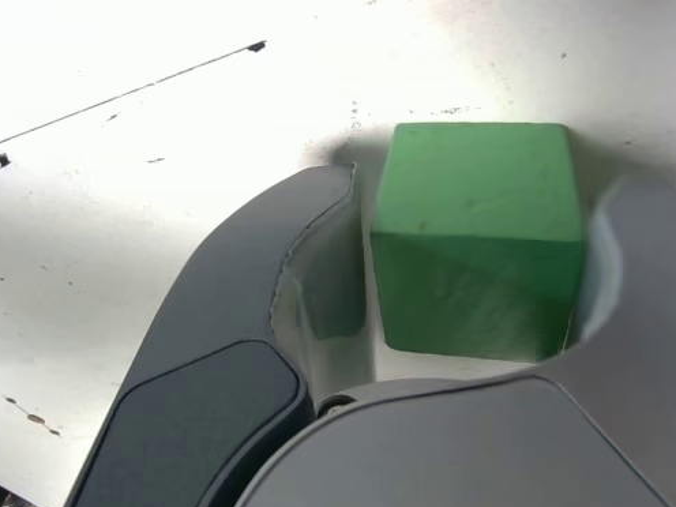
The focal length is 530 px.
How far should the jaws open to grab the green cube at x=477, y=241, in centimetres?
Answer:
3.8 centimetres
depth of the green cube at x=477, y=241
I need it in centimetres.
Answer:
9.7 centimetres
